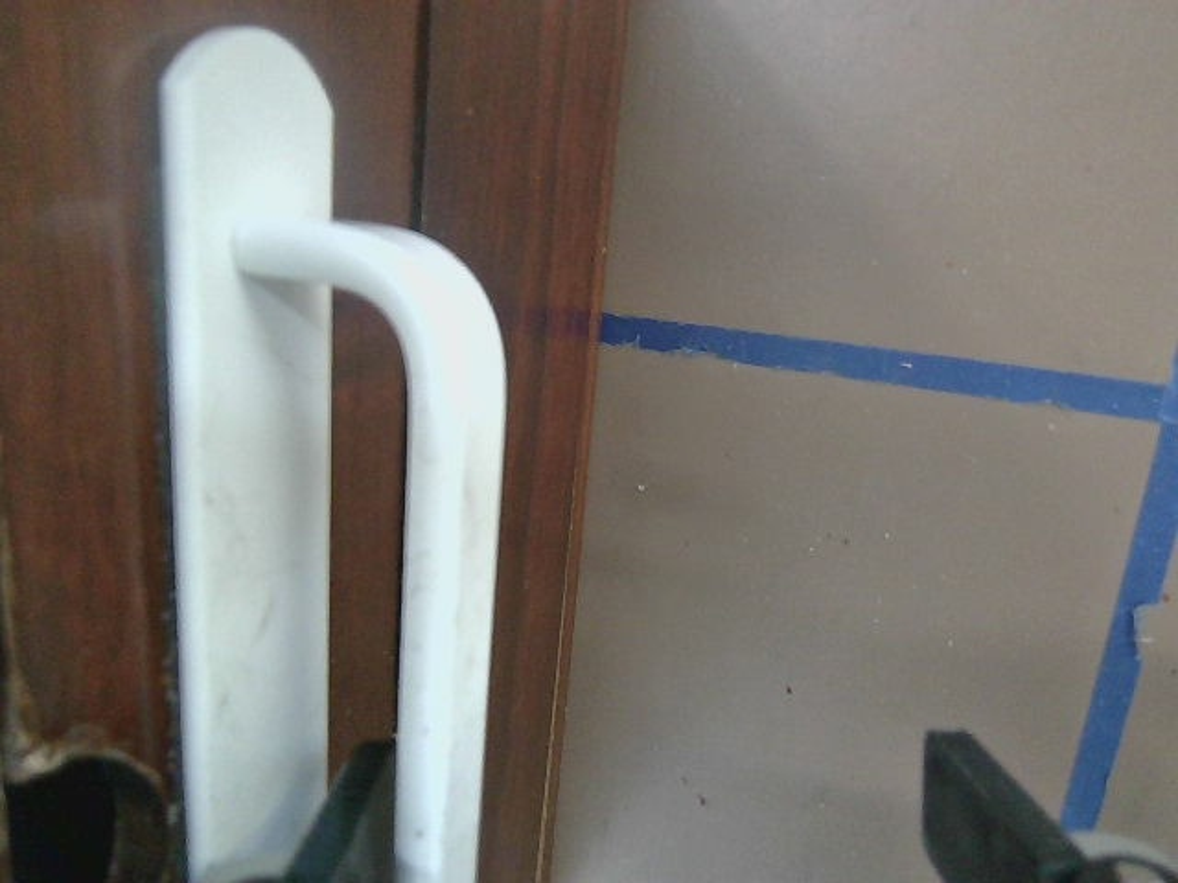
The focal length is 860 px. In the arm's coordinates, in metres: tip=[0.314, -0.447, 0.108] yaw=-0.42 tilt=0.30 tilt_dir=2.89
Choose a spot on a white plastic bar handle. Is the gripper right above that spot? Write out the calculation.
White plastic bar handle: at (254, 247)
Going straight down, the gripper lands at: (740, 575)
Error right in the image ≈ -0.033 m
Error up in the image ≈ 0.091 m
Image right, in the arm's axes = (cos(yaw), sin(yaw)) = (cos(-0.42), sin(-0.42)) = (0.913, -0.408)
Image up, in the arm's axes = (-sin(yaw), cos(yaw)) = (0.408, 0.913)
Move = error right · image right + error up · image up = -0.033 · (0.913, -0.408) + 0.091 · (0.408, 0.913) = (0.007, 0.097) m
New position = tip + move = (0.314, -0.447) + (0.007, 0.097) = (0.321, -0.350) m
Length of the move = √(0.007² + 0.097²) = 0.097 m
Lined up (within 0.02 m)? 0.097 ≥ 0.02, so no
